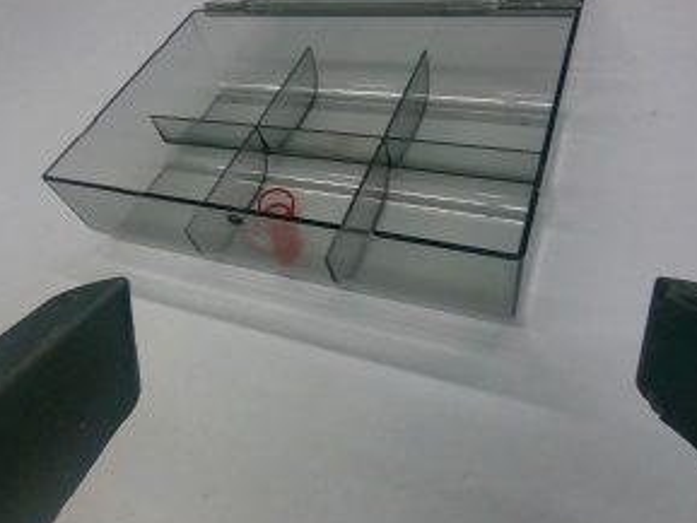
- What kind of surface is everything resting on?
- A plain white surface
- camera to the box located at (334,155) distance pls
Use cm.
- 23.7 centimetres
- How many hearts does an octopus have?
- Three
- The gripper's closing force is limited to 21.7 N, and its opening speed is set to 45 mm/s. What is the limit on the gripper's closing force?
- The closing force is limited to 21.7 N.
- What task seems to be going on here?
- The gripper seems to be picking up or placing small items in a divided container.
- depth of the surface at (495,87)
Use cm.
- 24.5 centimetres
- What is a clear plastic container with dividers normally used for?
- Sorting and storing small items
